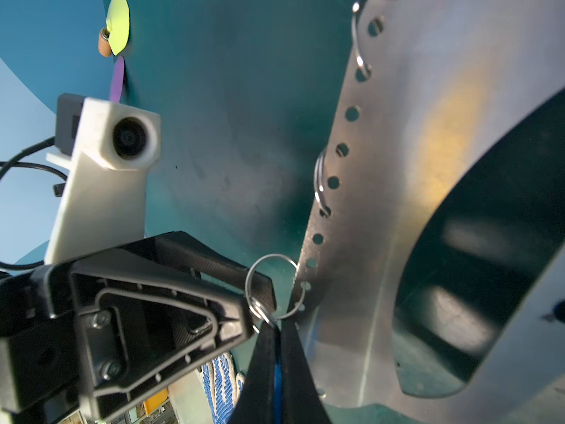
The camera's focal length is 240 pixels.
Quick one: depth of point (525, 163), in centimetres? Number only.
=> 7.2
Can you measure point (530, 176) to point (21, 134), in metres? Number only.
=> 0.704
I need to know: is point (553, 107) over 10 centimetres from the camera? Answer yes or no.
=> no
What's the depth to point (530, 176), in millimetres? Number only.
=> 72
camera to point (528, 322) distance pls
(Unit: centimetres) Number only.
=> 7.8
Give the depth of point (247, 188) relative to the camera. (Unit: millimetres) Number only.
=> 188
